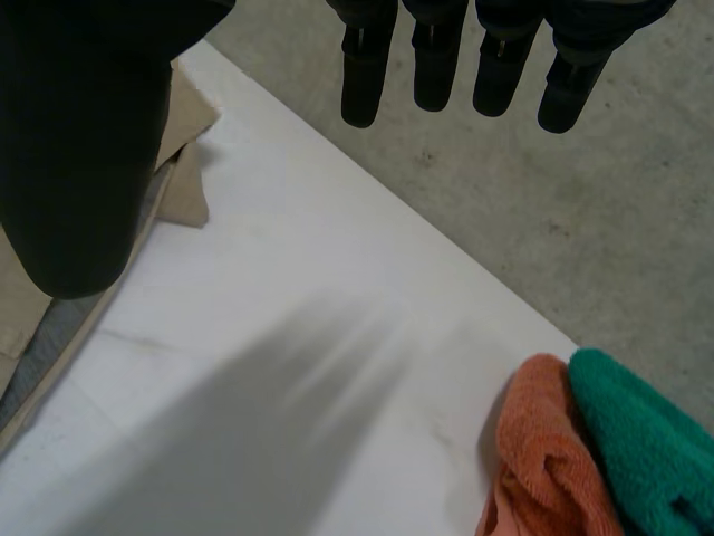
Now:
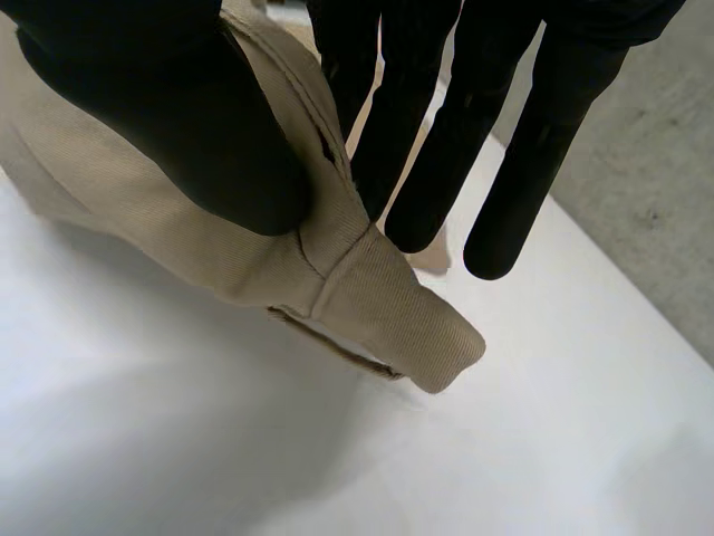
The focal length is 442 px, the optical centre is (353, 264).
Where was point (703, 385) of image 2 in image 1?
[485, 291]
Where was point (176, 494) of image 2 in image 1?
out of view
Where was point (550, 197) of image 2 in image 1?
[344, 153]
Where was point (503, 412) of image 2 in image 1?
[269, 340]
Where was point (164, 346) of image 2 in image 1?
out of view
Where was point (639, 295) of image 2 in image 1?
[431, 227]
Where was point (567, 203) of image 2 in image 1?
[359, 158]
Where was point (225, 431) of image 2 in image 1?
out of view
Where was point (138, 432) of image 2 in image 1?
out of view
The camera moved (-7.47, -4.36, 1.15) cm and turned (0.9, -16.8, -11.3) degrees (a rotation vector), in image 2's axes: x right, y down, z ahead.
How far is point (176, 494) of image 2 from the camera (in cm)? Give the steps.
In image 1: out of view, so can't triangulate
Estimated depth ~ 16.9 cm
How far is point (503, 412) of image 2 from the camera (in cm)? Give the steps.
In image 1: (269, 340)
Lens distortion: small
With the camera's turn undone = (269, 340) rotated by (-0.9, 16.8, 11.3) degrees = (385, 341)
Disparity in x = 385 - 503 = -118 px
Pixels from centre = 385 - 353 = 32 px
Depth = (focal length * move right - pixels from centre * move ahead) / disparity = (442 * (-7.47) - 32 * 1.15) / (-118) = (-3301.74 - 36.8) / (-118) = -3338.54 / (-118) = 28.3 cm
